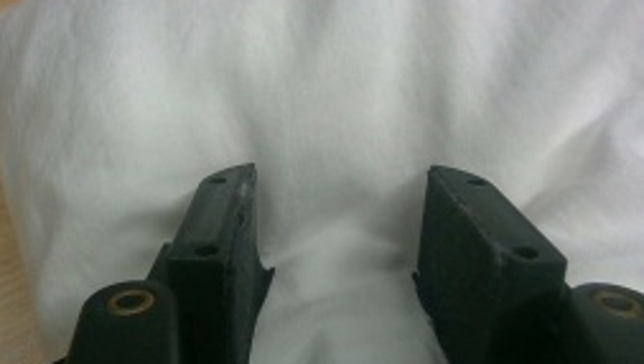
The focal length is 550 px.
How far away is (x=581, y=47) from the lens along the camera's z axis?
132 millimetres

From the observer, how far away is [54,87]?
0.380 ft

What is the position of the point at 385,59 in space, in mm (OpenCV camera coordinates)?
(14, -27, 124)

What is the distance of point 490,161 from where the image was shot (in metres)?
0.12

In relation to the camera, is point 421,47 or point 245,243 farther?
point 421,47

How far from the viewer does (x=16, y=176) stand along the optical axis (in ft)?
0.38

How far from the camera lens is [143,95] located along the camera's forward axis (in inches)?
4.50

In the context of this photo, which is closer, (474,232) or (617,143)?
(474,232)

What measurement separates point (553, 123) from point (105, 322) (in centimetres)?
10.5

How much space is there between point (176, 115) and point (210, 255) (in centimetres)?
4.9

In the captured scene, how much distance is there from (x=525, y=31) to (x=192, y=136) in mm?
79

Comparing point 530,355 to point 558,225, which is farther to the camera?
point 558,225

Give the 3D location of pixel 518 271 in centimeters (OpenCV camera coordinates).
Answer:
(2.6, 1.2, 7.6)

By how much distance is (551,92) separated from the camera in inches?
5.06

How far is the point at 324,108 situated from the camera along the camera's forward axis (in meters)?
0.12

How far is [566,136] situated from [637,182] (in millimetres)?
23

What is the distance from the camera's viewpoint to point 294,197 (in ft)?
0.40

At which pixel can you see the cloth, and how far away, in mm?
(362, 44), 123 mm
